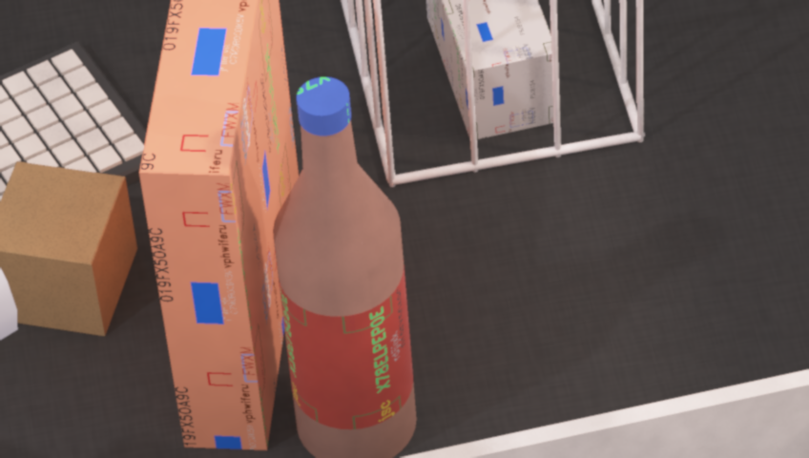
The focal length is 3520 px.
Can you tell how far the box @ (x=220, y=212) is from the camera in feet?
7 feet
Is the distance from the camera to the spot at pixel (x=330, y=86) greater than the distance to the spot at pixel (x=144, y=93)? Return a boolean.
False
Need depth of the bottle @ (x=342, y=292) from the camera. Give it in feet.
7 feet
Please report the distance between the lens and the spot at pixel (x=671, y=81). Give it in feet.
8 feet
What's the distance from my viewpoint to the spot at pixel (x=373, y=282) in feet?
7 feet
